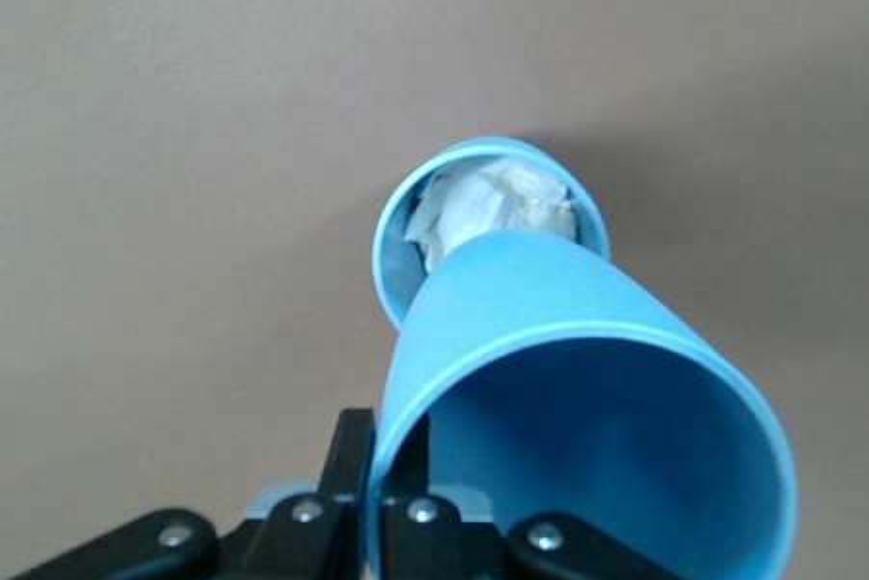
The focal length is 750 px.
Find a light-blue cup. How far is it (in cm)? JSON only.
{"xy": [575, 399], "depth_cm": 22.7}
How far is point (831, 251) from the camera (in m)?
0.34
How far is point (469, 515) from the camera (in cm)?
12.7
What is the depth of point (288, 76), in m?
0.35
